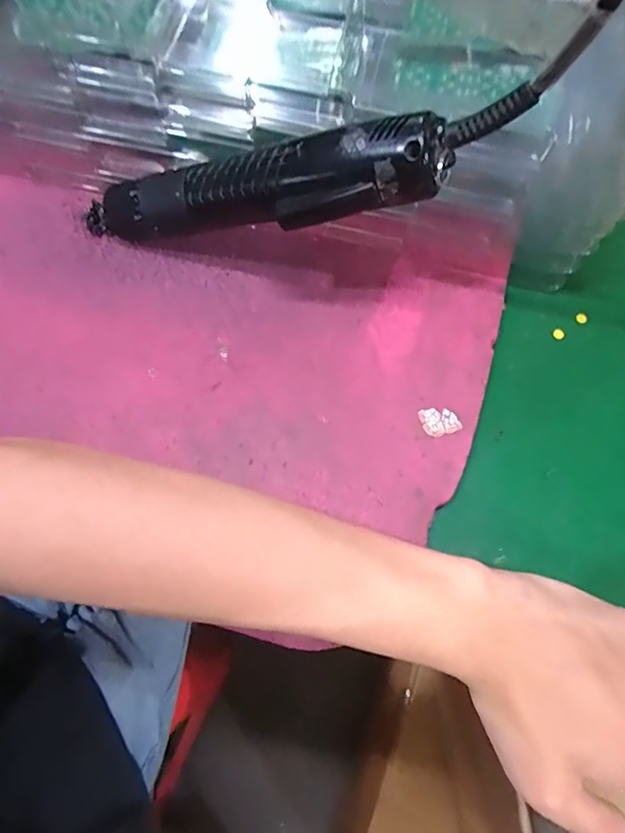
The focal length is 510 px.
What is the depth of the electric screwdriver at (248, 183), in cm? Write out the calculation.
Edge pixels: (87, 230), (450, 148)
Physical size across the view ≈ 20.3 cm
Size in pixels = √((450 - 87)² + (230 - 148)²) = 372 px
Distance from the camera = focal length × physical size / size in pixels = 510 × 20.3 / 372 = 27.8 cm
